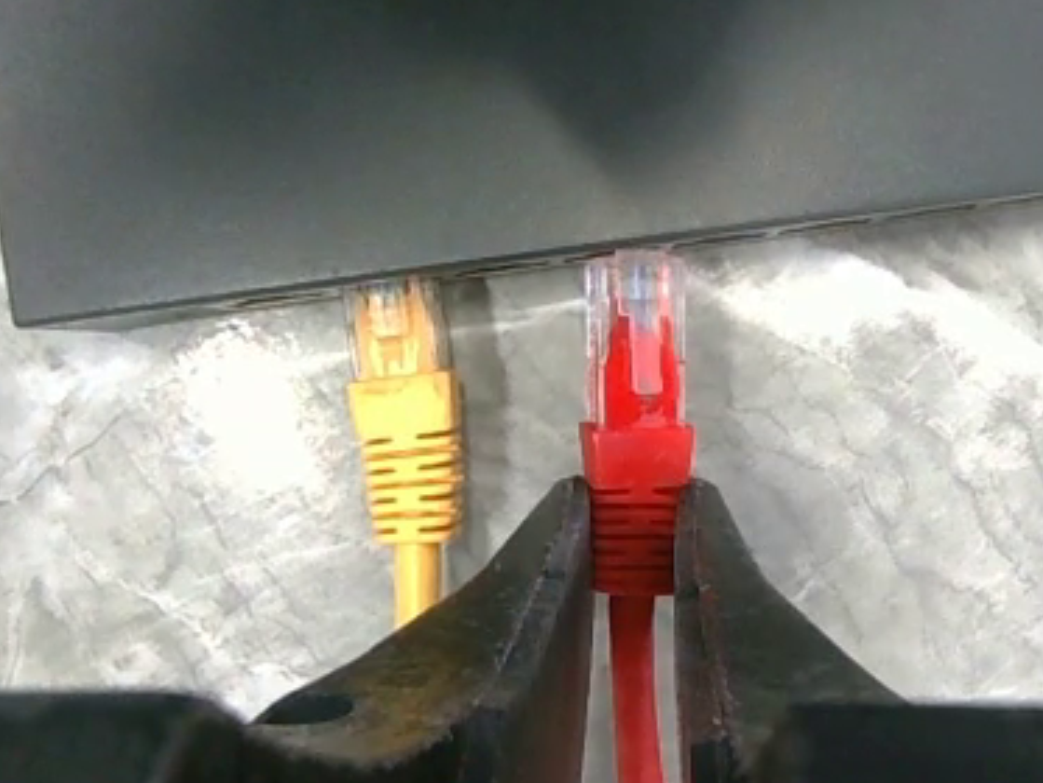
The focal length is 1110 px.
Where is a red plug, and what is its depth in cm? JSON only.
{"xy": [636, 434], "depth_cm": 13.8}
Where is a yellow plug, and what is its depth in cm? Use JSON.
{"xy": [406, 392], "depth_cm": 14.0}
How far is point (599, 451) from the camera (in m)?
0.138
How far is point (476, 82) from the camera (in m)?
0.131
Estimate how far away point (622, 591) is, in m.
0.140
